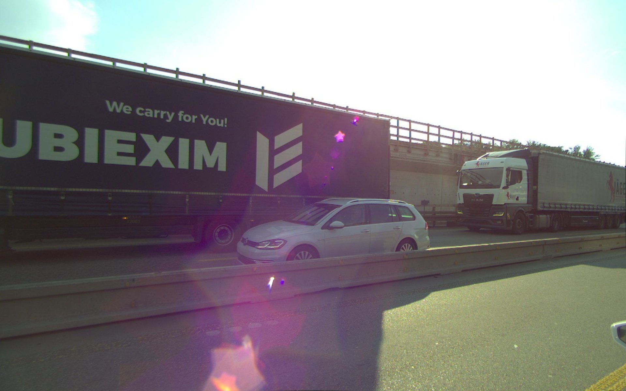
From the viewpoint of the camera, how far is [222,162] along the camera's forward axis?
8.04 metres

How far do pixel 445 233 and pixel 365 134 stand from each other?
246 inches

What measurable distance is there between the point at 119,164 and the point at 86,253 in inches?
85.8

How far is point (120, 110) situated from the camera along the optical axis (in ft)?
22.8

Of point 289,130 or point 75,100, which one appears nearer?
point 75,100

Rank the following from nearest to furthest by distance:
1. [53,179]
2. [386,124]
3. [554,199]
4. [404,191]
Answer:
[53,179] → [386,124] → [554,199] → [404,191]

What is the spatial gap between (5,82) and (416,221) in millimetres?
8649

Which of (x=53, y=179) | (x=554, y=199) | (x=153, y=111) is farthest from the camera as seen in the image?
(x=554, y=199)

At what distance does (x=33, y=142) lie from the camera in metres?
6.20

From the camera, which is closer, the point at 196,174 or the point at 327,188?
the point at 196,174

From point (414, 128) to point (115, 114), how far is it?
57.9ft

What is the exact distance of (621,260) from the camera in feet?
27.5

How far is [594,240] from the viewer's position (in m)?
10.7

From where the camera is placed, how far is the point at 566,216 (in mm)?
18122

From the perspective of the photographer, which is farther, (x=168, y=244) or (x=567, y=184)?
(x=567, y=184)

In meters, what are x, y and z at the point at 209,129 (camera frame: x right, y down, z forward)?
(-2.60, -1.62, 7.87)

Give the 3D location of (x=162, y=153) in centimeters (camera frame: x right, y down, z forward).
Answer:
(-350, -99, 736)

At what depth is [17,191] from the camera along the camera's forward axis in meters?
6.08

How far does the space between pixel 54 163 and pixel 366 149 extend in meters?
8.02

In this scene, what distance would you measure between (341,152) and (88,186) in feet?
21.2

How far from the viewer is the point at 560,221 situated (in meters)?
18.2

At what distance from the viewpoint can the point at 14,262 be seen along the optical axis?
6386 millimetres

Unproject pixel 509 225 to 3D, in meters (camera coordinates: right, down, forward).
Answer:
(9.14, 1.25, 15.13)
